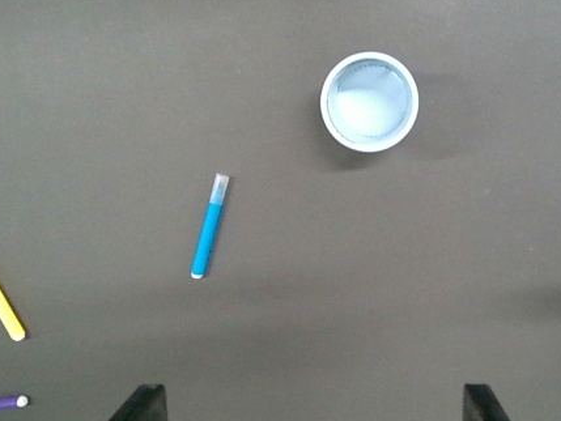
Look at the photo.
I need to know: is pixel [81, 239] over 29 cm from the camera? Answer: Yes
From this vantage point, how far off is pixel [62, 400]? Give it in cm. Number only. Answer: 71.8
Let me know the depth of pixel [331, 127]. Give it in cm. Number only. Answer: 47.3
